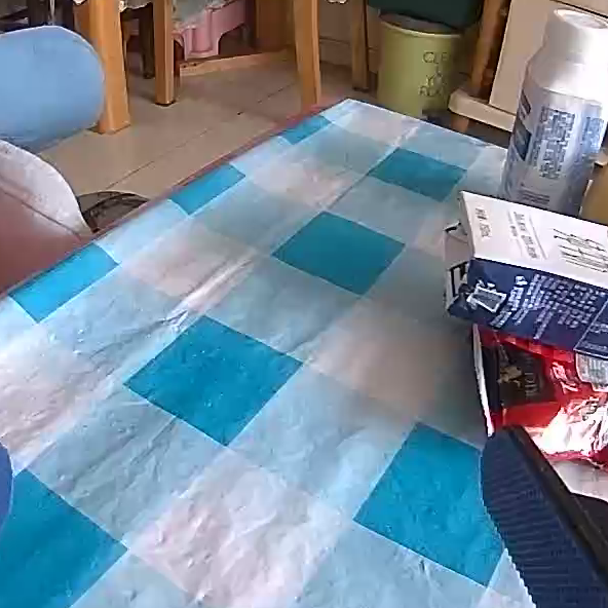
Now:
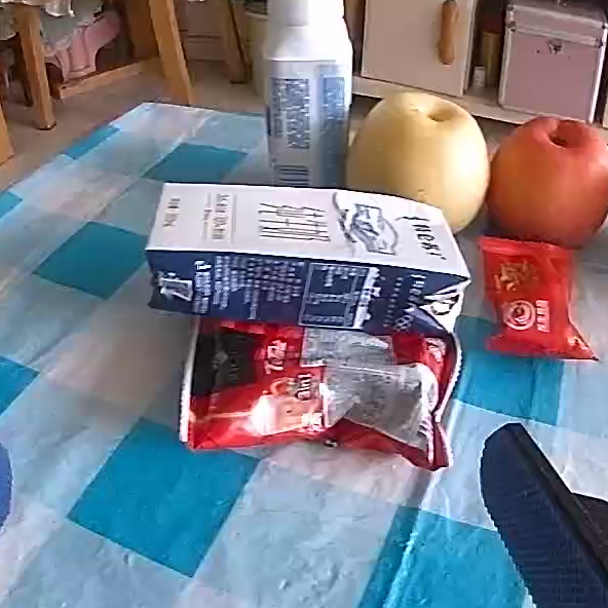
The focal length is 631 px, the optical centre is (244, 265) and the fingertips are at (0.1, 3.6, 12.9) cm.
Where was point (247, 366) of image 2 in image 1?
[543, 383]
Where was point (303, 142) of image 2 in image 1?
[553, 172]
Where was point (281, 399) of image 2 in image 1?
[573, 418]
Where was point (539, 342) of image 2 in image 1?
out of view
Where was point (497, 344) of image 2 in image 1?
out of view
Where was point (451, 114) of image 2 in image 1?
out of view
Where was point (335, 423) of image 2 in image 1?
[604, 447]
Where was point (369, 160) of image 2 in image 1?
out of view
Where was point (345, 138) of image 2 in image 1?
[588, 176]
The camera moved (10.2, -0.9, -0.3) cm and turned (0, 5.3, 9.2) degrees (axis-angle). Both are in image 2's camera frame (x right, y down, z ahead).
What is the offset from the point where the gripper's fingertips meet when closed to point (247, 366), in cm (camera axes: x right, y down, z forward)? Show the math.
Same point in image 1: (543, 383)
Lens distortion: too large to triangulate
Estimated depth ≈ 23.9 cm
Right of the camera = (x − centre x) × depth ÷ focal length = (247 − 244) × 23.9 ÷ 631 = 0.1 cm
Down from the camera = (y − centre y) × depth ÷ focal length = (366 − 265) × 23.9 ÷ 631 = 3.8 cm
From the fingertips = (right, down, depth) − fingertips = (0.1, 3.8, 23.9) − (0.1, 3.6, 12.9) = (0.0, 0.2, 11.0) cm
Between the fingers? no
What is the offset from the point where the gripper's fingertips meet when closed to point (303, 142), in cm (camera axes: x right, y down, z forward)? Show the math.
Same point in image 1: (553, 172)
Lens distortion: too large to triangulate
Estimated depth ≈ 34.2 cm
Right of the camera ≈ 3.3 cm
Down from the camera ≈ -6.8 cm
From the fingertips = (right, down, depth) − fingertips = (3.3, -6.8, 34.2) − (0.1, 3.6, 12.9) = (3.2, -10.4, 21.3) cm
Between the fingers? no
